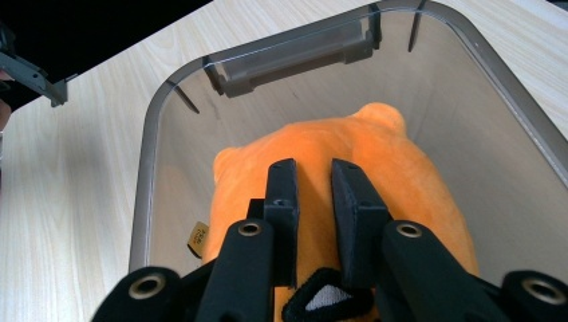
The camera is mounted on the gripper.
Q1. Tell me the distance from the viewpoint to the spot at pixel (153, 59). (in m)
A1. 0.383

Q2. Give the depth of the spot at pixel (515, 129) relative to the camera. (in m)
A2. 0.110

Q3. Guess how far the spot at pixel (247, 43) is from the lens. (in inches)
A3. 6.4

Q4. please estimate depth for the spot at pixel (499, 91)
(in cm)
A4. 11.4

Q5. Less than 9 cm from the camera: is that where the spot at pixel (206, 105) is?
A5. No

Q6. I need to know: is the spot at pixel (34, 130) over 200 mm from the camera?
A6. Yes

